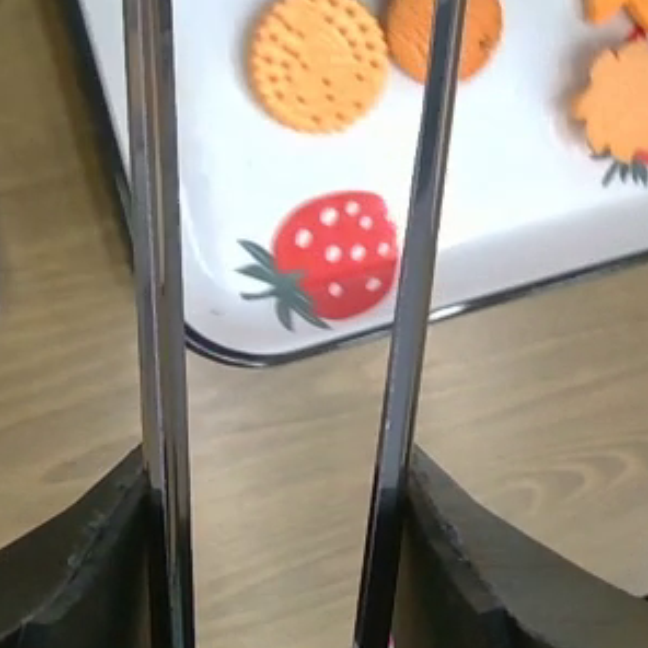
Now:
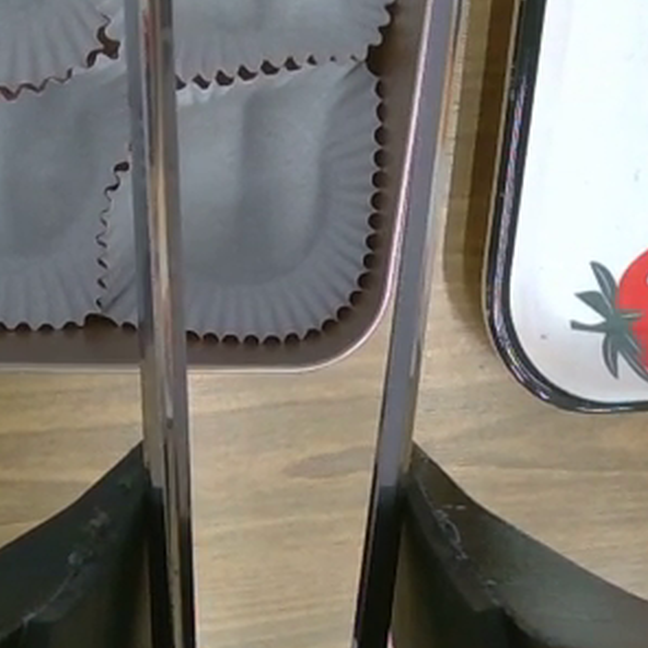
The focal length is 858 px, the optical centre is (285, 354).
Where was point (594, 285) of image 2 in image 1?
[250, 259]
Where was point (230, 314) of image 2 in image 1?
out of view
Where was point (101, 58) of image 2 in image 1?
out of view
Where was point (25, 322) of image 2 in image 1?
out of view
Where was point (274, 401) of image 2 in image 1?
[12, 423]
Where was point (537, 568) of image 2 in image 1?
on the gripper
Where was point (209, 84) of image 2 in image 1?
out of view
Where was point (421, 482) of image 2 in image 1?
on the gripper
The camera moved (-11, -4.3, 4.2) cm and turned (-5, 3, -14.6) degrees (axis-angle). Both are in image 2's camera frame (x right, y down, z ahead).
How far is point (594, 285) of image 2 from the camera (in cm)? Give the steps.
In image 1: (250, 259)
Lens distortion: small
Corrected for the turn = (250, 259) rotated by (5, -3, 14.6) degrees = (240, 171)
Shift in x = 240 − 594 = -354 px
Pixels from centre = 240 − 285 = -45 px
Depth = (focal length × move right − pixels from centre × move ahead) ÷ shift = (858 × (-11) − (-45) × 4.2) ÷ (-354) = (-9438 − (-189)) ÷ (-354) = -9249 ÷ (-354) = 26.1 cm
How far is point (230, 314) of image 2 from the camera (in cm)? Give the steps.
In image 1: out of view, so can't triangulate
Depth by eye ≈ 21.8 cm
